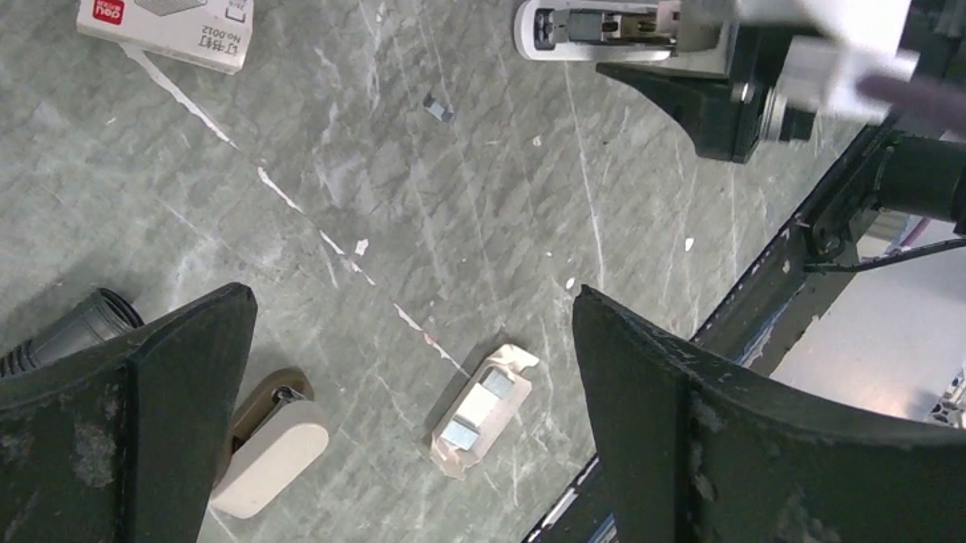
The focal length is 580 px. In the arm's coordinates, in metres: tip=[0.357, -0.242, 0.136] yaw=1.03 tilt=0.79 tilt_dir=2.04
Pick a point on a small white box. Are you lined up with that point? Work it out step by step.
Small white box: at (154, 5)
Where the gripper would land if lowered vertically: (288, 205)
Gap right in the picture: about -0.048 m
Gap up in the picture: about 0.078 m
Picture right, in the arm's axes = (cos(yaw), sin(yaw)) = (cos(1.03), sin(1.03)) = (0.515, 0.857)
Picture up, in the arm's axes = (-sin(yaw), cos(yaw)) = (-0.857, 0.515)
Move = gap right * picture right + gap up * picture up = -0.048 * (0.515, 0.857) + 0.078 * (-0.857, 0.515) = (-0.092, -0.001) m
Target = tip + move = (0.357, -0.242) + (-0.092, -0.001) = (0.265, -0.243) m
Distance to move = sqrt((-0.092)^2 + (-0.001)^2) = 0.092 m
Lined up (within 0.02 m)? 0.092 >= 0.02, so no
